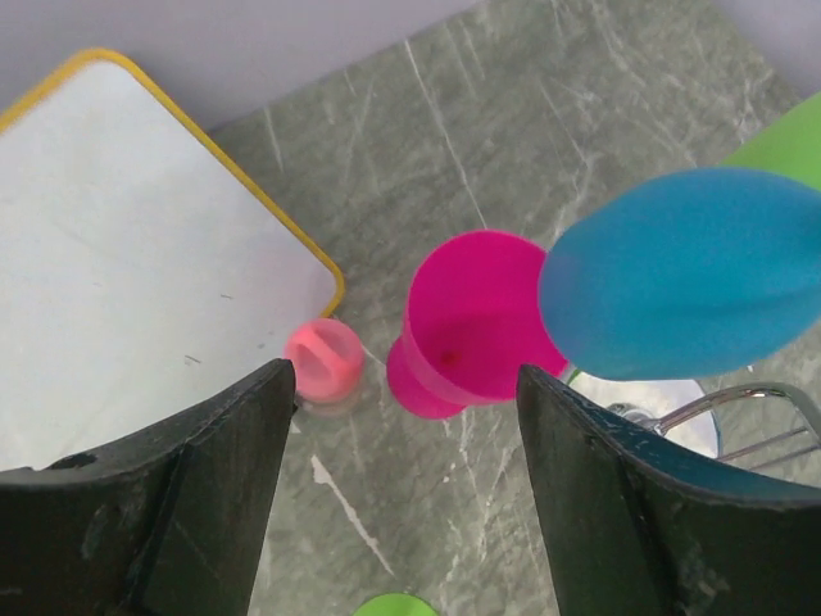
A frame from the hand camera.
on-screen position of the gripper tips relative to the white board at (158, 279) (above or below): below
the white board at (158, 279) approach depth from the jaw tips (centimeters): 12.7
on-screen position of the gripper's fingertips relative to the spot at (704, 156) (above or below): below
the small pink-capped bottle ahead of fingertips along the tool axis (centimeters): 6.3
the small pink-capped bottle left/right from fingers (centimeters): left: 4.3
